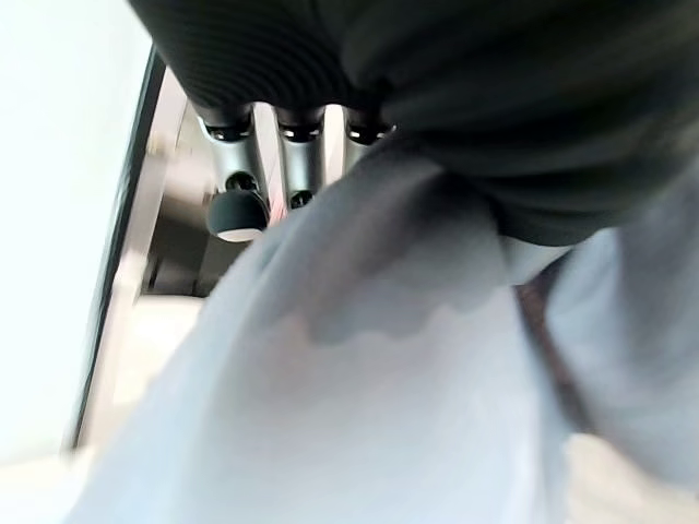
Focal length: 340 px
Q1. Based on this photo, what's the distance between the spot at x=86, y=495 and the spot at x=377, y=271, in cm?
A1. 8 cm.

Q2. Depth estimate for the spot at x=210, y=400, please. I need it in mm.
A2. 65 mm.

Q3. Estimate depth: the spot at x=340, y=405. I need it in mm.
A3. 65 mm.

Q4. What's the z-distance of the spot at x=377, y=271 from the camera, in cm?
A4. 8 cm.

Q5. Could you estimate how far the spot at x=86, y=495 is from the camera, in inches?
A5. 3 in.

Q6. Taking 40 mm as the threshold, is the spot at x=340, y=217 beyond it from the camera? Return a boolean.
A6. True

